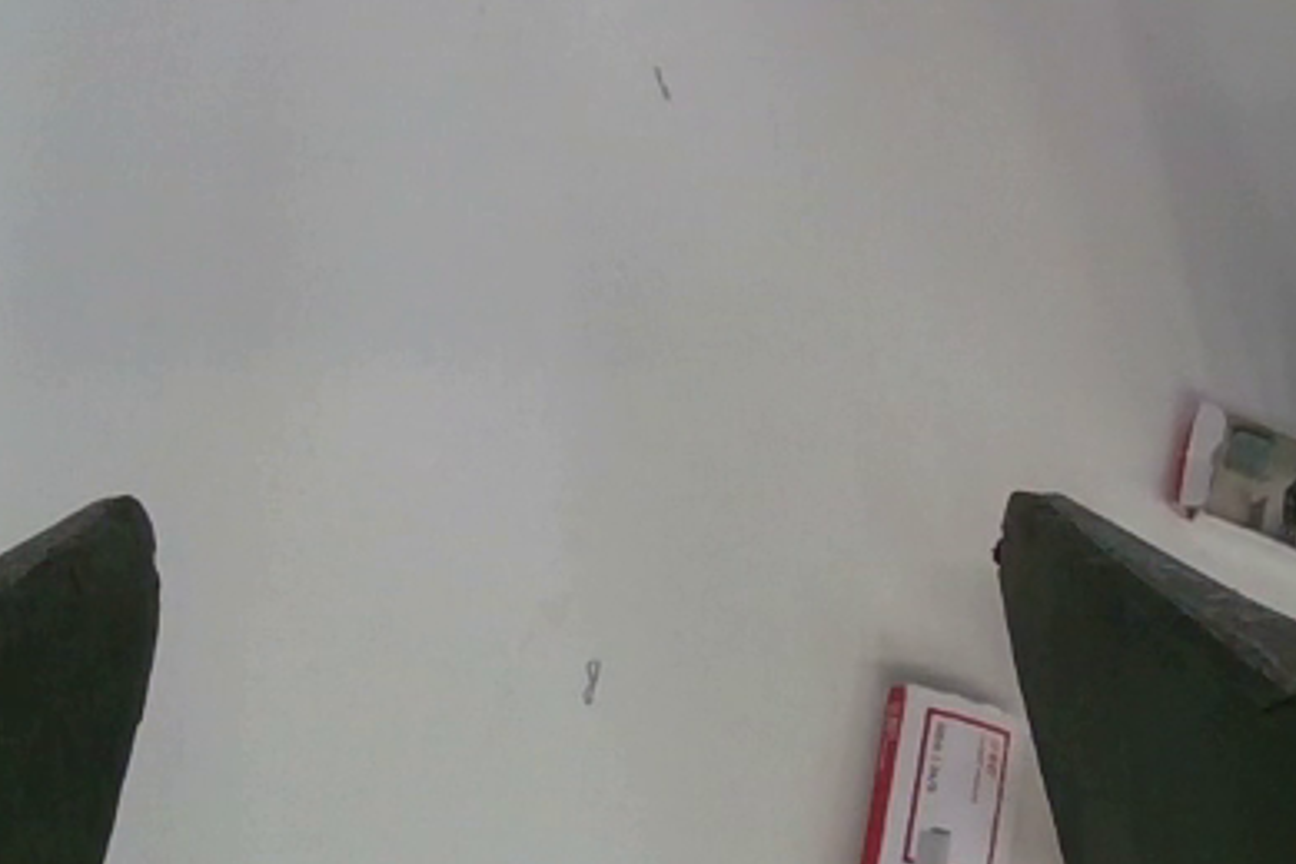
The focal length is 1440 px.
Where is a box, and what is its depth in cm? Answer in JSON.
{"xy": [935, 855], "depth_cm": 38.5}
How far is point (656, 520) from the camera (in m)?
0.426
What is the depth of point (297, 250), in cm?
44.1
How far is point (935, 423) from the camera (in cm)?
45.1
